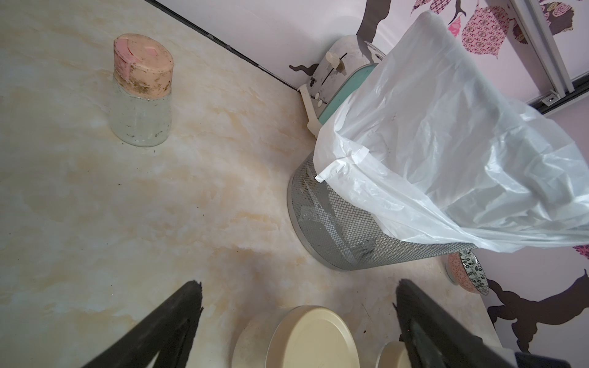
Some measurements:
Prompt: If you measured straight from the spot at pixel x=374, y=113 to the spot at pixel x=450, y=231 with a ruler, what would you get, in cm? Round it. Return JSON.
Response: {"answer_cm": 11}

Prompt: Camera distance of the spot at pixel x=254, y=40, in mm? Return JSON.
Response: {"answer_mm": 480}

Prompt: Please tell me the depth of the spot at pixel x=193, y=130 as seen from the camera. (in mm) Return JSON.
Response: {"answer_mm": 309}

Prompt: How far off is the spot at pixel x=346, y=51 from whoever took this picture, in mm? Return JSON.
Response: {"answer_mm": 429}

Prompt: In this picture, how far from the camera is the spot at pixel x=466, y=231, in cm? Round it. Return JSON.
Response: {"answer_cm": 16}

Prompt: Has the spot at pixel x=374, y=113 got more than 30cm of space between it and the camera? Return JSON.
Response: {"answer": false}

